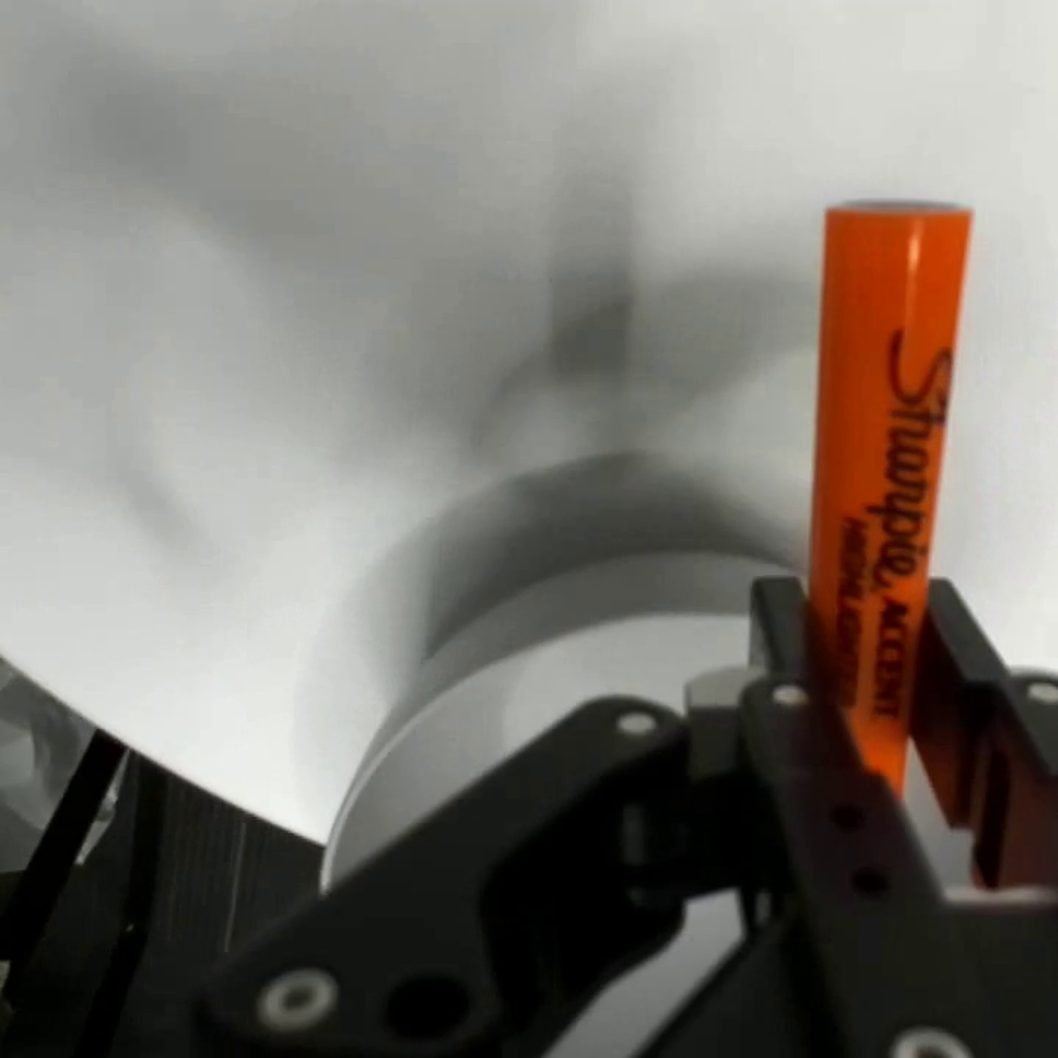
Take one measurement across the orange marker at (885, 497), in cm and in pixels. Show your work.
Physical span ≈ 1.6 cm
Edge pixels: (812, 489), (935, 503)
Apparent span = √((935 − 812)² + (503 − 489)²) = 124 px
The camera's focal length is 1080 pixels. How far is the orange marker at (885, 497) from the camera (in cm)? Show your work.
Depth = focal length × physical span / apparent span = 1080 × 1.6 / 124 = 13.9 cm
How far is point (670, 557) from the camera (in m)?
0.253
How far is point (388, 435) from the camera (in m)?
0.270
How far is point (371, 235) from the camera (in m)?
0.245
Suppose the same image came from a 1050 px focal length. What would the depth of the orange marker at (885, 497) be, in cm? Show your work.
Depth = focal length × physical span / apparent span = 1050 × 1.6 / 124 = 13.5 cm
